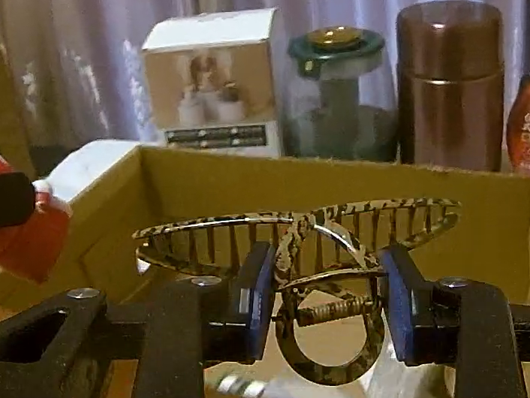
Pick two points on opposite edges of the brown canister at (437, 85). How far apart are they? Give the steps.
Physical size ≈ 10.7 cm
Opposite edges: (398, 86), (503, 85)
Size in the image = √((503 - 398)² + (86 - 85)²) = 105 px
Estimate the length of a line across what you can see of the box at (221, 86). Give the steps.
Physical size ≈ 13.3 cm
Opposite edges: (149, 92), (277, 82)
Size in the image = √((277 - 149)² + (92 - 82)²) = 128 px
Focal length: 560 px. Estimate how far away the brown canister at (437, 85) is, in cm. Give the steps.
Distance from the camera = focal length · physical size / size in the image = 560 · 10.7 / 105 = 57.1 cm
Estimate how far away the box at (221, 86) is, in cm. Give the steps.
Distance from the camera = focal length · physical size / size in the image = 560 · 13.3 / 128 = 58.2 cm
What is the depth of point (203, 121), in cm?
57.1
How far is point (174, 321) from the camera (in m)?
0.078
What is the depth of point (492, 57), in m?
0.523
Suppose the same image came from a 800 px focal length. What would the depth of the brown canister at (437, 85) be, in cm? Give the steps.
Distance from the camera = focal length · physical size / size in the image = 800 · 10.7 / 105 = 81.5 cm
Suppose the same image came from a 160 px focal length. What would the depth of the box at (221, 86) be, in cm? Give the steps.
Distance from the camera = focal length · physical size / size in the image = 160 · 13.3 / 128 = 16.6 cm
